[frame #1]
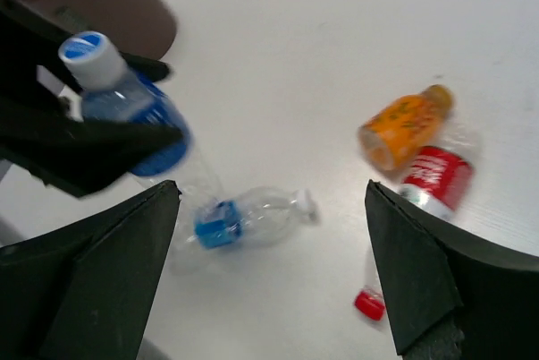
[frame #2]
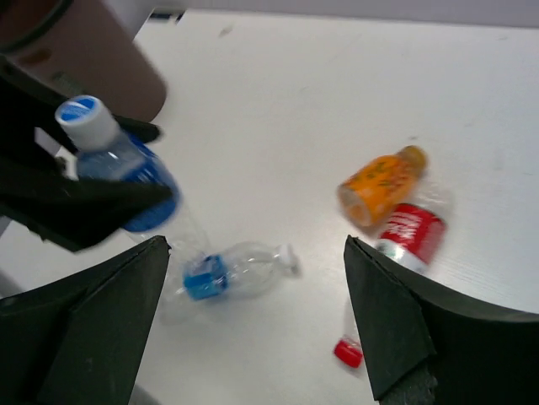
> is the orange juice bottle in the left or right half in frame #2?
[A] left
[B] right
B
